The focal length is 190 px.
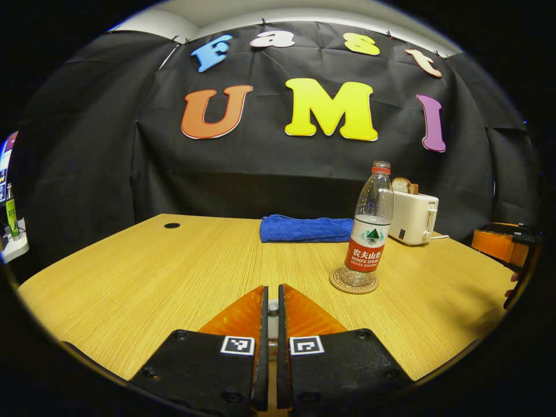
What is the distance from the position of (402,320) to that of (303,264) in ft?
0.674

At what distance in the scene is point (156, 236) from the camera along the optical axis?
1.265 feet

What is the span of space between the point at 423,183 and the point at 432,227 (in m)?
0.271

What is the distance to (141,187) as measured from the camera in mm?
637

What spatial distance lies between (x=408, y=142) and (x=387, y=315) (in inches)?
25.51

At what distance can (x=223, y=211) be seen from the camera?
63.1 centimetres

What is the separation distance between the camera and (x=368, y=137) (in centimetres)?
53.1

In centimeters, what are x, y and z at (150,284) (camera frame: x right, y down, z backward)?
(-18.5, 12.5, -19.6)

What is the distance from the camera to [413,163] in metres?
0.522

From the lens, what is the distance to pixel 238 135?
23.19 inches

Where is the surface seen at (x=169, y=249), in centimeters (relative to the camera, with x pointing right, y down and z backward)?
(-22.4, 9.7, -32.4)

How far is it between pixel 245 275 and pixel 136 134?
843 mm

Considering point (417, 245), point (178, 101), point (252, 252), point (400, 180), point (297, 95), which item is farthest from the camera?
point (178, 101)

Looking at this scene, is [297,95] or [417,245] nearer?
[417,245]

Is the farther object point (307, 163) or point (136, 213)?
point (136, 213)

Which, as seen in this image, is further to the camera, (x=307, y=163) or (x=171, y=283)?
(x=307, y=163)

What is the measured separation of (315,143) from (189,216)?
0.524m

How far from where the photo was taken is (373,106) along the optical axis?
0.504m

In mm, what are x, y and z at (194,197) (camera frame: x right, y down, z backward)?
(-310, -49, -632)

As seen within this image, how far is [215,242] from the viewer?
0.395 meters

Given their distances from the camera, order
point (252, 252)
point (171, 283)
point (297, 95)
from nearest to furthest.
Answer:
1. point (171, 283)
2. point (252, 252)
3. point (297, 95)

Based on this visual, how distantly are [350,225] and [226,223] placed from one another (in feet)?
1.225

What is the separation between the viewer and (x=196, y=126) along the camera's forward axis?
60.0 centimetres
